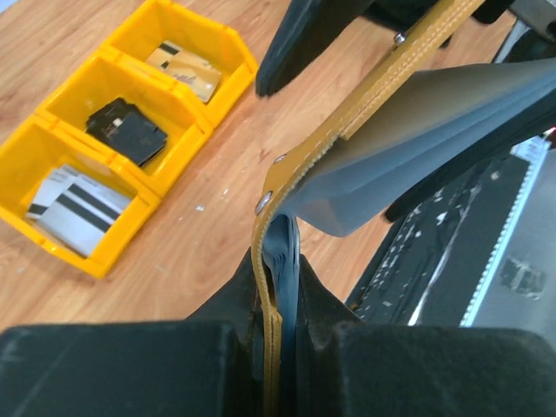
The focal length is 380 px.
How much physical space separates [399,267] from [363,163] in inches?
16.87

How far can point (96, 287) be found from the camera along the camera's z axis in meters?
0.462

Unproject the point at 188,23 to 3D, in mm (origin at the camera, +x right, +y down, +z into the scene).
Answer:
(-128, -263, 534)

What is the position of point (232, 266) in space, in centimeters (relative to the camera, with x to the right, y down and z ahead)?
(-5.8, 7.3, 47.6)

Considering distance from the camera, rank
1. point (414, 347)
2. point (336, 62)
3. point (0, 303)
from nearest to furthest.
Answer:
point (414, 347) < point (0, 303) < point (336, 62)

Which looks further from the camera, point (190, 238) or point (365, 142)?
point (190, 238)

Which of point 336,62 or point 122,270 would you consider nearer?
point 122,270

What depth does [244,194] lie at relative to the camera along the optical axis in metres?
0.512

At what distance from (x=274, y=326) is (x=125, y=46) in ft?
1.820

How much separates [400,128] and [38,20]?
0.731 metres

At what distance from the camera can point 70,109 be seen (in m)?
0.497

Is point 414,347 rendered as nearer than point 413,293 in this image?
Yes

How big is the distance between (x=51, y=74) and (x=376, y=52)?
0.509m

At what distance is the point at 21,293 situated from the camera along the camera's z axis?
456mm

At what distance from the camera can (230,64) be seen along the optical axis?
0.557 meters

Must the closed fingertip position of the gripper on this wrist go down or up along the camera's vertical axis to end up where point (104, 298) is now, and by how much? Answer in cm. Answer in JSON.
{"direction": "down", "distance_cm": 9.0}

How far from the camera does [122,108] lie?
537mm

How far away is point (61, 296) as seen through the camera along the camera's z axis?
0.457 meters

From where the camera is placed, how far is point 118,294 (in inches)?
18.10

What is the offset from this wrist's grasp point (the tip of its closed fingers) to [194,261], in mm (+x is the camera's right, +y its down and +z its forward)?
(-108, 47, 328)

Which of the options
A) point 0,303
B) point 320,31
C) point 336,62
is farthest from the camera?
point 336,62

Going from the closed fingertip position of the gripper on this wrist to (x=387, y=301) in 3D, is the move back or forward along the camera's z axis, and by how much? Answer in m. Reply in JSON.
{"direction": "forward", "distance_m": 0.315}

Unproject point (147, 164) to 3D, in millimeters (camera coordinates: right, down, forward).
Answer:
(-179, -60, 516)

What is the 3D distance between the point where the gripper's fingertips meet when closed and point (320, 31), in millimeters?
83

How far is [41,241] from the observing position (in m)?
0.402

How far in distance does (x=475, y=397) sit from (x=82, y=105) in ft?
1.895

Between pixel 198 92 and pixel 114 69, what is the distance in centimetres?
11.4
